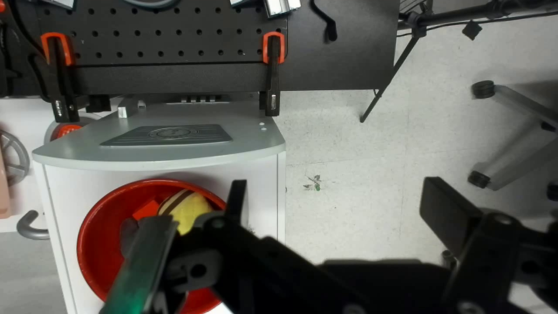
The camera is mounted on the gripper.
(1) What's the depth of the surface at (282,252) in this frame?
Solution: 0.093 metres
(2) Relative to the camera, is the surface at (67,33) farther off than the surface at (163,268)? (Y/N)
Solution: Y
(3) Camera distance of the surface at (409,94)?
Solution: 1.187 metres
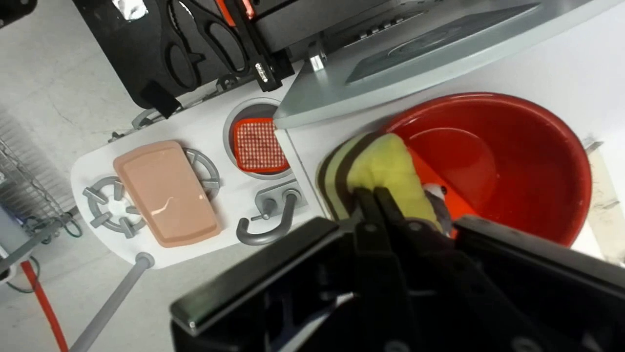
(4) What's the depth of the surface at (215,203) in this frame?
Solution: 0.754 metres
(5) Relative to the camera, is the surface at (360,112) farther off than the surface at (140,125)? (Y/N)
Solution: N
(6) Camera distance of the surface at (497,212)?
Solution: 0.274 metres
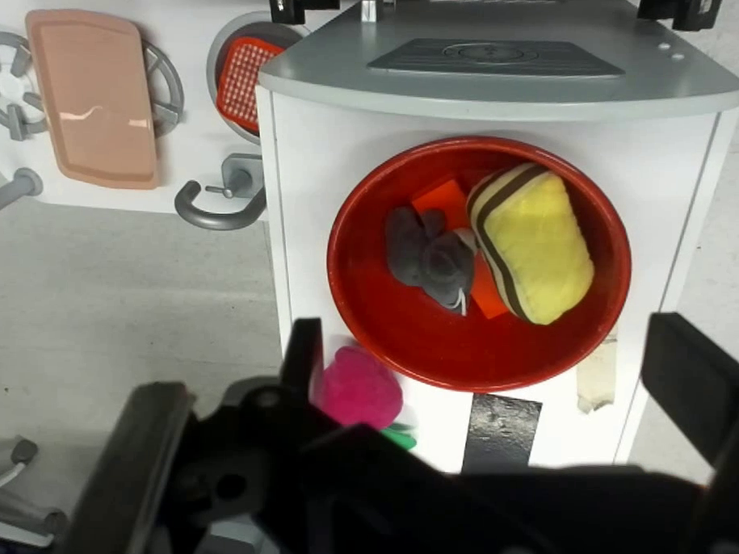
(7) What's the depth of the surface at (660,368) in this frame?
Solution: 0.154 metres
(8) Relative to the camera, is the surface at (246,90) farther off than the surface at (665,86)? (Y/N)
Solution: Y
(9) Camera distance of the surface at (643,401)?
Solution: 0.394 metres
